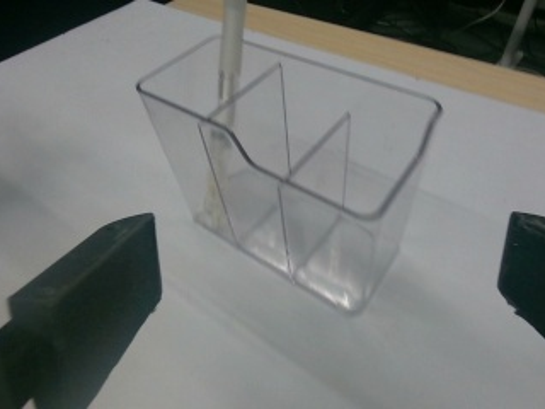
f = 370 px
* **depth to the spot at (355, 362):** 182 millimeters
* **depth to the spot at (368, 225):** 137 millimeters
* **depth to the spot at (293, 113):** 205 millimeters
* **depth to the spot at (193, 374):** 189 millimeters
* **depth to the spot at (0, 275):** 244 millimeters
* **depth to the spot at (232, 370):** 187 millimeters
